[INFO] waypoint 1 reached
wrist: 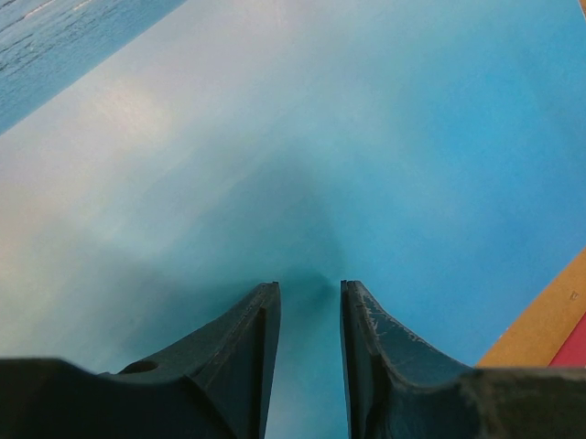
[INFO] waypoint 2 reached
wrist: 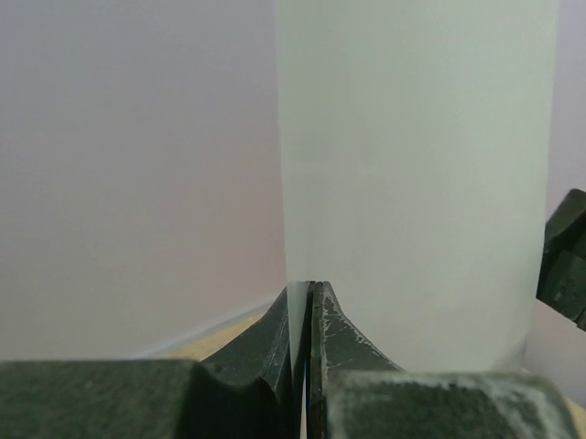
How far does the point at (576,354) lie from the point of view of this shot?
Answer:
763 mm
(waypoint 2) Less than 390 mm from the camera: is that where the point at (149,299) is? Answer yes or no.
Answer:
No
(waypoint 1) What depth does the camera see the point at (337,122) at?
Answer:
151 mm
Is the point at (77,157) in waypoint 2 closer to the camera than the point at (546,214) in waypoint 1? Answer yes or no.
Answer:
No
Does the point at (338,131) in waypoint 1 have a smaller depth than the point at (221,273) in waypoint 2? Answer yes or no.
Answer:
Yes
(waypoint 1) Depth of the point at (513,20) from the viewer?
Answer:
163 mm
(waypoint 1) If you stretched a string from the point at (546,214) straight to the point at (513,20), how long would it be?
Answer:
90 mm
